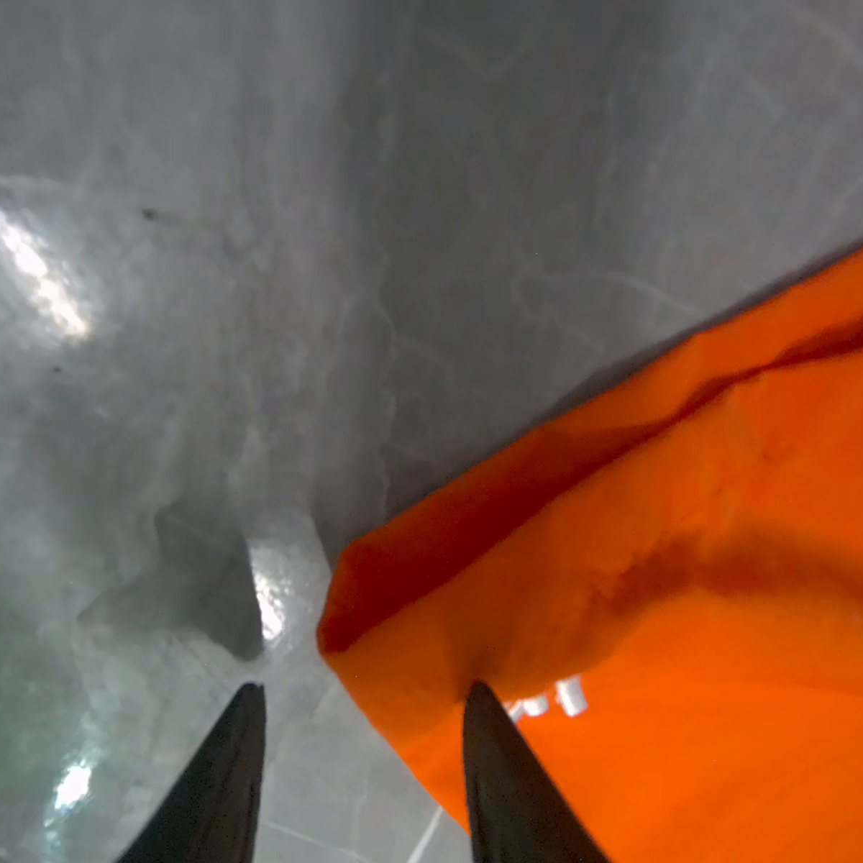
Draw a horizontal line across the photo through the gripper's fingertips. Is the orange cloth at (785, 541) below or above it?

In the photo, the orange cloth at (785, 541) is above the gripper's fingertips.

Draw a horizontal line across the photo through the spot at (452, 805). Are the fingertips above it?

Yes.

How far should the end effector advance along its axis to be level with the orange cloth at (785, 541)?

The orange cloth at (785, 541) is 0.029m ahead.

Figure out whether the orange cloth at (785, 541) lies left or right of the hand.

It's right for the orange cloth at (785, 541).

